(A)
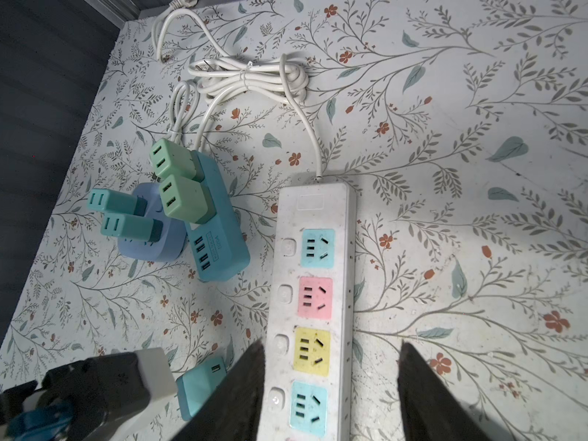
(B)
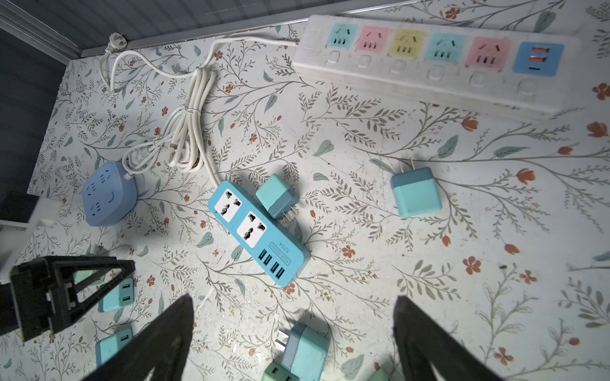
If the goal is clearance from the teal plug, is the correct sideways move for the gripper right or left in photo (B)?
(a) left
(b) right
(b)
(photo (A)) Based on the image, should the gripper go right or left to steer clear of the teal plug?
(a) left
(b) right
(b)
